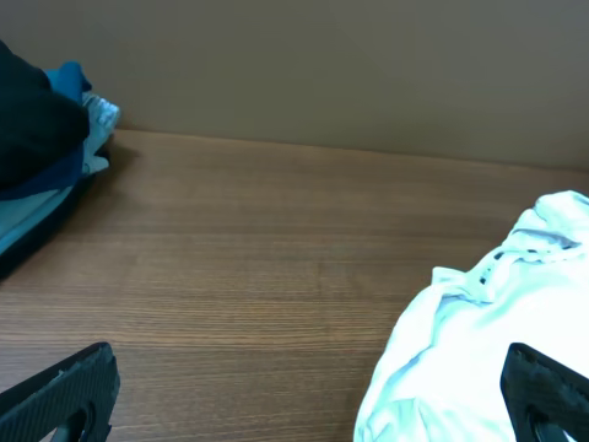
From the fingertips, how far forward (along the gripper axis) is the garment at (3,127)? Report lengths in metres. Round it. Just the number. Answer: 0.23
How far is the cloth at (587,289) in front of your fingers, counting only the direction they point? Report lengths in metres. Round it. Just the number. Answer: 0.27
In the wrist view, how should the gripper be shifted to sit in line with the garment at (3,127)? Report lengths in metres. Round it. Just the number. Positive means right and up. Answer: [-0.24, 0.00]
